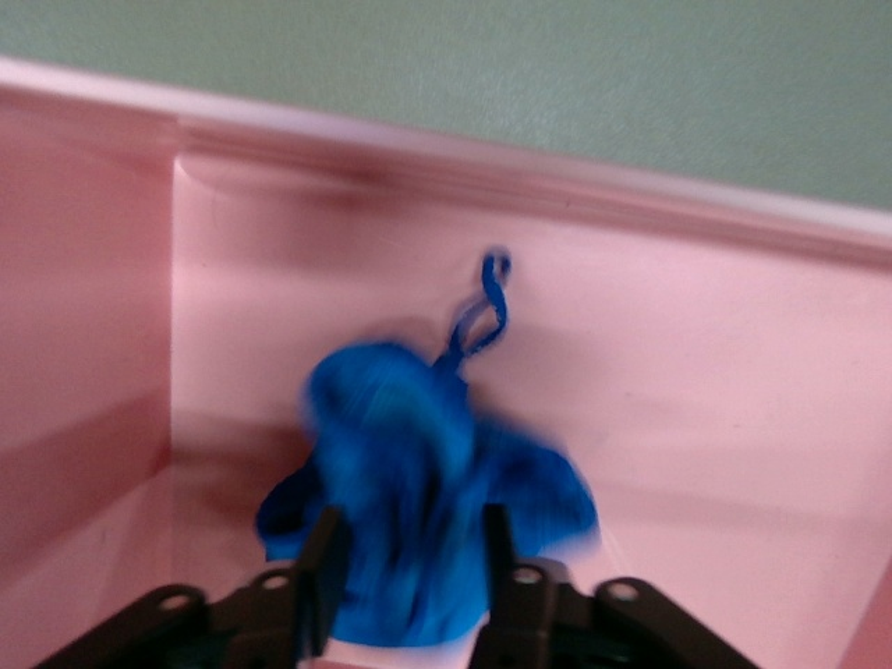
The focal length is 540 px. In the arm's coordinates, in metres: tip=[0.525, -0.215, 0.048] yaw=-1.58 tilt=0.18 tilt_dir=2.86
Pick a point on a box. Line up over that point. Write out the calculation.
Box: pixel (200, 243)
Where the gripper would land: (414, 532)
Offset right in the picture: about -0.080 m
Offset up in the picture: about 0.082 m
Picture right, in the arm's axes = (cos(yaw), sin(yaw)) = (cos(-1.58), sin(-1.58)) = (-0.009, -1.000)
Picture up, in the arm's axes = (-sin(yaw), cos(yaw)) = (1.000, -0.009)
Move = offset right * picture right + offset up * picture up = -0.080 * (-0.009, -1.000) + 0.082 * (1.000, -0.009) = (0.083, 0.079) m
Target = tip + move = (0.525, -0.215) + (0.083, 0.079) = (0.608, -0.136) m
Length of the move = sqrt(0.083^2 + 0.079^2) = 0.115 m
Lined up already (within 0.02 m)? 0.115 >= 0.02, so no
